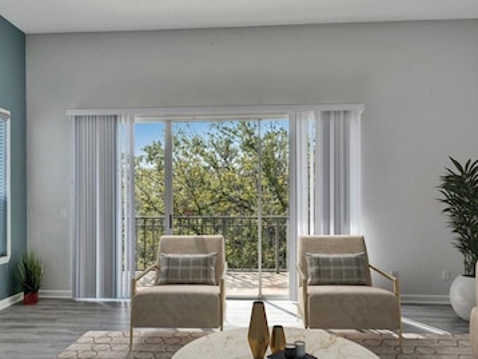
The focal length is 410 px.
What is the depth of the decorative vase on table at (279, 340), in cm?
193.9
